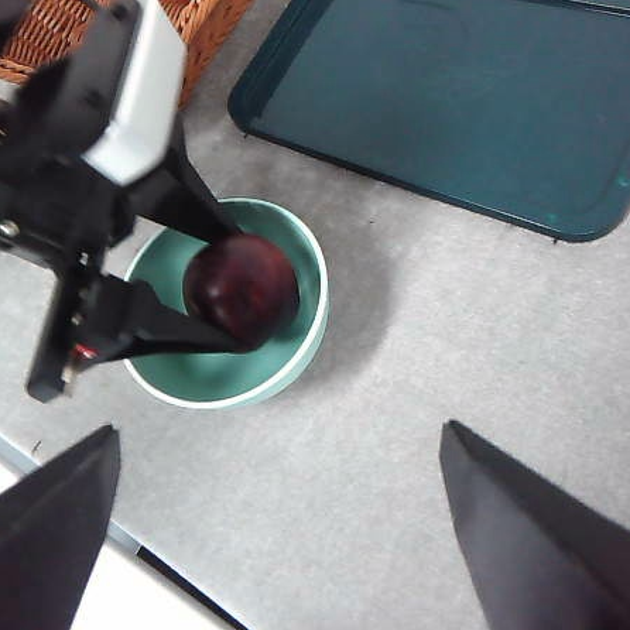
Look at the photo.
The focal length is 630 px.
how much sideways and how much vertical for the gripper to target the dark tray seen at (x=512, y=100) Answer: Jog 0.140 meters to the right and 0.039 meters up.
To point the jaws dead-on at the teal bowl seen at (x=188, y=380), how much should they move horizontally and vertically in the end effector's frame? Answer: To line the gripper up with the teal bowl seen at (x=188, y=380) in its own frame, it should move 0.051 meters to the left and 0.101 meters down.
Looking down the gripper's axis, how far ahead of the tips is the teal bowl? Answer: Something like 0.205 meters.
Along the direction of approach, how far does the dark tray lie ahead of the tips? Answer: 0.297 meters forward.
